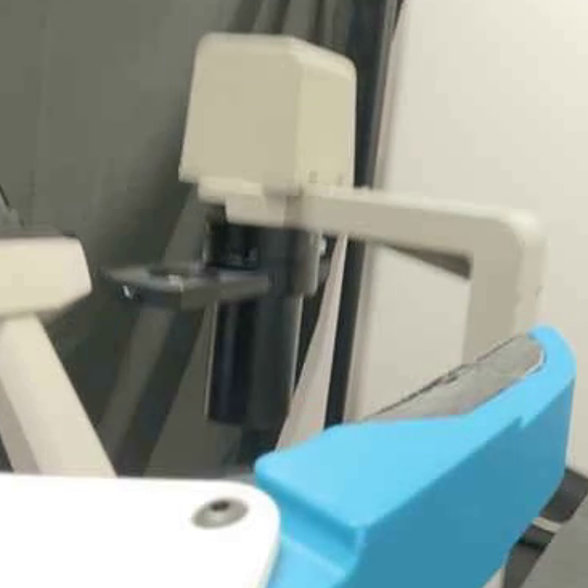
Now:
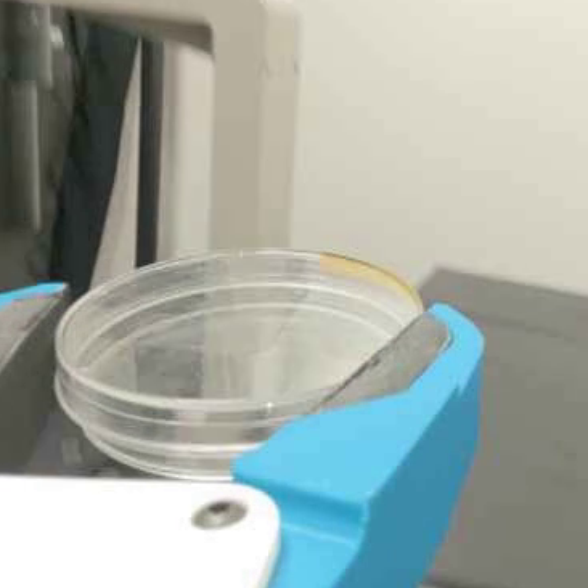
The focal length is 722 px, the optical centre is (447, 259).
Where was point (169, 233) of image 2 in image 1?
[363, 382]
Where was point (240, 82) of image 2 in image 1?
[492, 308]
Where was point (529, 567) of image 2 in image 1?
out of view
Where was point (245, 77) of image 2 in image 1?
[497, 303]
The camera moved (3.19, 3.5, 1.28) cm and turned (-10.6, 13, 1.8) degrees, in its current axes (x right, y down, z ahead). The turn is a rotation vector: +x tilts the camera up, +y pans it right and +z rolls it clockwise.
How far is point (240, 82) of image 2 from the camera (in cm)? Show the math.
Same point in image 1: (492, 308)
Lens distortion: small
Without the rotation = (492, 308) rotated by (10.6, -13, -1.8) degrees = (326, 174)
Shift in y = 174 − 82 = 92 px
Pixels from centre = 174 − 259 = -85 px
Depth = (focal length × move down − pixels from centre × move ahead) / shift = (722 × 3.5 − (-85) × 1.28) / 92 = (2527 − (-108.8)) / 92 = 2635.8 / 92 = 28.7 cm
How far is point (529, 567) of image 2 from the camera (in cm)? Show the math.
Same point in image 1: out of view, so can't triangulate
Estimated depth ≈ 32.2 cm
